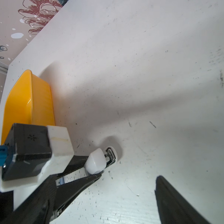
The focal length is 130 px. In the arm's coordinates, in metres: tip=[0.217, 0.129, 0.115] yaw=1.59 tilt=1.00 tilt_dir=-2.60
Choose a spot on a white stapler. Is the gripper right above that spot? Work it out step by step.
White stapler: at (96, 161)
Going straight down, the gripper lands at: (150, 171)
Gap right in the picture ≈ -0.060 m
Gap up in the picture ≈ 0.012 m
Picture right, in the arm's axes = (cos(yaw), sin(yaw)) = (cos(1.59), sin(1.59)) = (-0.019, 1.000)
Picture up, in the arm's axes = (-sin(yaw), cos(yaw)) = (-1.000, -0.019)
Move = gap right * picture right + gap up * picture up = -0.060 * (-0.019, 1.000) + 0.012 * (-1.000, -0.019) = (-0.011, -0.060) m
Goal = tip + move = (0.217, 0.129) + (-0.011, -0.060) = (0.206, 0.069) m
Length of the move = sqrt((-0.011)^2 + (-0.060)^2) = 0.061 m
Lined up (within 0.02 m)? 0.061 >= 0.02, so no
